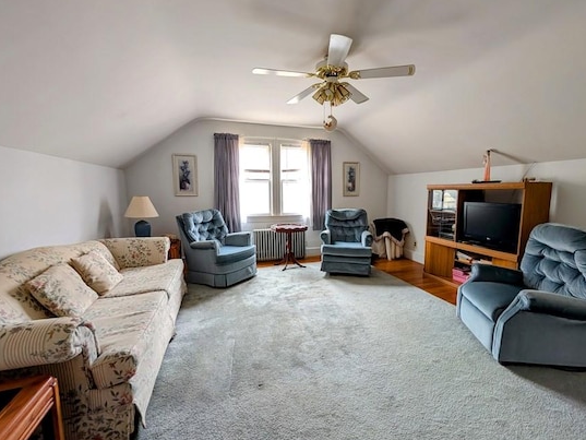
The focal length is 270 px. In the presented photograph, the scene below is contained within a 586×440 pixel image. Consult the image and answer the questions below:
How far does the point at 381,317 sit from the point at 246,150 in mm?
3619

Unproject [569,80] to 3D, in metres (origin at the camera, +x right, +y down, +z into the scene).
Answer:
(2.19, -1.11, 2.04)

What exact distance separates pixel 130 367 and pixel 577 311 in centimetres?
282

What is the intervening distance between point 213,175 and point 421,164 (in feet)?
11.7

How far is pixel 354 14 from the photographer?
1.93m

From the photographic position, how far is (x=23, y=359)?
1.22m

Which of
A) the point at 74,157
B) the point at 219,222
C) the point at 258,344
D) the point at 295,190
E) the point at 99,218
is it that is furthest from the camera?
the point at 295,190

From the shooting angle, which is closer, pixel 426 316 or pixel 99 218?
pixel 426 316

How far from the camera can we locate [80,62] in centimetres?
192

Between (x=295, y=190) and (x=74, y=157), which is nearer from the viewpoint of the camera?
(x=74, y=157)

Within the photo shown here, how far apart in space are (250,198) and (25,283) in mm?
3449

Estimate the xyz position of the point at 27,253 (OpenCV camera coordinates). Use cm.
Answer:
(-193, 25, 215)

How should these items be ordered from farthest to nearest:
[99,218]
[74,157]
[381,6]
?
1. [99,218]
2. [74,157]
3. [381,6]

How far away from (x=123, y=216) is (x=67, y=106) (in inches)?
99.6

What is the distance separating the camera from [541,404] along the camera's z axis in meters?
1.60

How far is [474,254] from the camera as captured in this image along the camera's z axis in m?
3.56

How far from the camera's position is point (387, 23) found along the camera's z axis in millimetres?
2002

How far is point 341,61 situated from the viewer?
7.11ft

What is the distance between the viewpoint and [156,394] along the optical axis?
6.00 ft

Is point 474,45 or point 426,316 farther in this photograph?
point 426,316

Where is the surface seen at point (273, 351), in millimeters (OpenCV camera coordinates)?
(-151, 1086, 2280)

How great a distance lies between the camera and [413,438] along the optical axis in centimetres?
143

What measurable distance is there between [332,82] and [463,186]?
232cm
